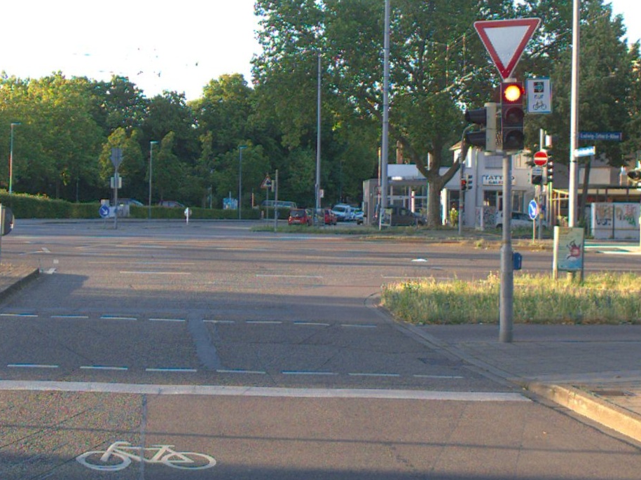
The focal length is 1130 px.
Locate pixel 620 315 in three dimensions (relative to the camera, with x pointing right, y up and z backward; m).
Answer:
(4.40, -1.06, -17.23)

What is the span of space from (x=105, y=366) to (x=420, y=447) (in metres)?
4.50

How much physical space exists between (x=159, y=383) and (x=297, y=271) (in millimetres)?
16320

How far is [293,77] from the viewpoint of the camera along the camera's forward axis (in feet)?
215

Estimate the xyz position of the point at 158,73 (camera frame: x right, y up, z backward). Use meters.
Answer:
(-5.74, 5.67, -39.78)

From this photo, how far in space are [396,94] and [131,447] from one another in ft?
205

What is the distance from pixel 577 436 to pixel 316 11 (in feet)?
200

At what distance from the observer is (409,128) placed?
6417 centimetres

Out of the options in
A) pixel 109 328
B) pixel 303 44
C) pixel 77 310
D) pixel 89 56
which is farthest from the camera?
pixel 303 44

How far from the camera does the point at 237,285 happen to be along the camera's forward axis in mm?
22383

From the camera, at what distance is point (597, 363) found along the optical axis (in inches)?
487

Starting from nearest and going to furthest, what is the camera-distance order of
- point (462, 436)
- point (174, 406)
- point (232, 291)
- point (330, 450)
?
1. point (330, 450)
2. point (462, 436)
3. point (174, 406)
4. point (232, 291)

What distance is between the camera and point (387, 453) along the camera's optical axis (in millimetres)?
7654

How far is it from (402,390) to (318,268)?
17117mm

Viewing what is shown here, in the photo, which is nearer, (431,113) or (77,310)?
(77,310)

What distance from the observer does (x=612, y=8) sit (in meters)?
61.8

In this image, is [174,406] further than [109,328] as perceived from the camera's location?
No

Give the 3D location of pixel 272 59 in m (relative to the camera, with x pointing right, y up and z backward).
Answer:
(-2.86, 10.40, -68.15)

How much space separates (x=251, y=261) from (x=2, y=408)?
2052 cm

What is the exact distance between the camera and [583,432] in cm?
864

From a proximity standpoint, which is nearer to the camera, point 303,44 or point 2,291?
point 2,291

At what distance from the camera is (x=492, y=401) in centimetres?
1000

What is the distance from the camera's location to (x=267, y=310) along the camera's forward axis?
1755 cm
